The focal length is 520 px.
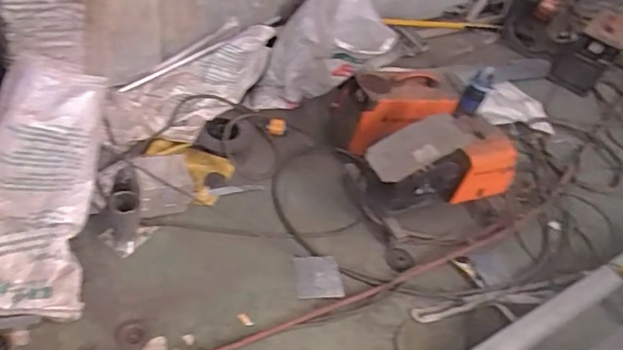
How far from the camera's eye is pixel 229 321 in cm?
156.0

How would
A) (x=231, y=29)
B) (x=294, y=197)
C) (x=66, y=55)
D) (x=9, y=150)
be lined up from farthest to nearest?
(x=231, y=29)
(x=294, y=197)
(x=66, y=55)
(x=9, y=150)

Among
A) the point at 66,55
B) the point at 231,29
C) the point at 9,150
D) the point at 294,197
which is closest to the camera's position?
the point at 9,150

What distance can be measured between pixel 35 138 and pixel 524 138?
78.65 inches

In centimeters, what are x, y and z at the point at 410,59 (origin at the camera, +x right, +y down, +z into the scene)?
(48.3, -59.0, 269.5)

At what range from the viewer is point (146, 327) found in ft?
4.809

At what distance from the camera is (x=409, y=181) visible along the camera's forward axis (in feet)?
5.544

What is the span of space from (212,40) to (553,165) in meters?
1.495

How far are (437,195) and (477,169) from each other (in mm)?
155

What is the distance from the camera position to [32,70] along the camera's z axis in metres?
1.192

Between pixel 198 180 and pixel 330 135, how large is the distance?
720 mm

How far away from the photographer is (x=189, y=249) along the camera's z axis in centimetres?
170.4

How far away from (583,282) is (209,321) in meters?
1.232

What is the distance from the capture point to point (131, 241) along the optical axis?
1632mm

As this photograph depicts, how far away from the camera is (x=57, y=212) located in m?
1.404

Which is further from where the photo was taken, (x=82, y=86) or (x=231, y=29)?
(x=231, y=29)

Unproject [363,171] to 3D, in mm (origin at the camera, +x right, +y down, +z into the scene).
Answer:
(182, -17, 1997)

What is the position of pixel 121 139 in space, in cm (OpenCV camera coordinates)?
(-69.5, -13.0, 180.6)

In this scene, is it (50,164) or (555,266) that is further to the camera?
(555,266)

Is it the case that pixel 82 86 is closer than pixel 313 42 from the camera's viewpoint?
Yes

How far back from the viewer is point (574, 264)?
6.712 feet

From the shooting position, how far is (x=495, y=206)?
6.946 feet

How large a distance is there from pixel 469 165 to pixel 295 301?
70.8 centimetres
